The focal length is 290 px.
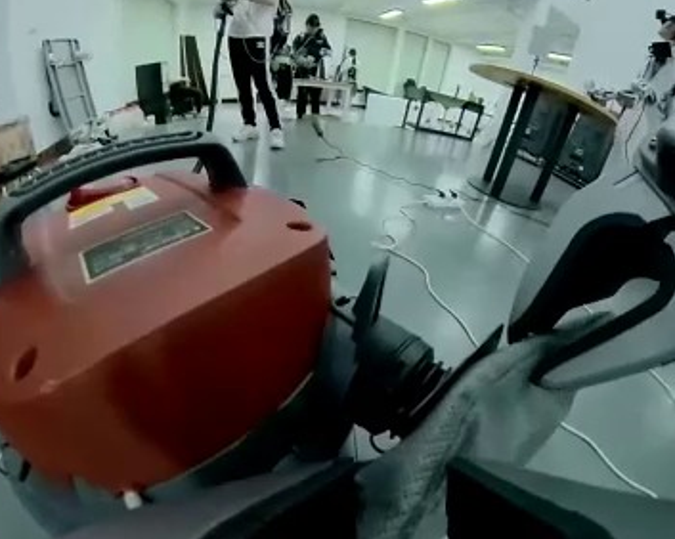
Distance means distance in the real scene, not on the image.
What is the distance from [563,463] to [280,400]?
64.2 cm

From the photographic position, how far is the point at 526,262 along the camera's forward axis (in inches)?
41.67

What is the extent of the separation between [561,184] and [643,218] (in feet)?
12.336

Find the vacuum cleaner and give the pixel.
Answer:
[153, 337]

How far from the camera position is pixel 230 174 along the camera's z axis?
18.2cm

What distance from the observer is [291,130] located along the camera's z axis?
2809mm

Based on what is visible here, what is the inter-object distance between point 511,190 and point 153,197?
238.6 centimetres

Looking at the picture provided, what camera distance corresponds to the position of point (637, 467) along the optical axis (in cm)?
34.0

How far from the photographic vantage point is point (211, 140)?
16.0 centimetres

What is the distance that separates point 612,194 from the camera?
4.09 inches

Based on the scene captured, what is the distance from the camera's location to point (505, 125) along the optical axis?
181.0cm

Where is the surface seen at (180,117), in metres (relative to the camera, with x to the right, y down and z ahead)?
(-3.174, -3.070, 5.471)

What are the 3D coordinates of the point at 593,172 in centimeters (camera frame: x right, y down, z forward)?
(292.2, -130.4, 258.9)

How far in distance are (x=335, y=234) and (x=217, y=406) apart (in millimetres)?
992

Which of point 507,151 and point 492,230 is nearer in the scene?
point 492,230

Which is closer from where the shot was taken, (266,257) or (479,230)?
(266,257)

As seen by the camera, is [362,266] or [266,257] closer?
[266,257]

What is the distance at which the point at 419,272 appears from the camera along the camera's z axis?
0.912m

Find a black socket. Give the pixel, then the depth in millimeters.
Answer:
(391, 373), 129 millimeters
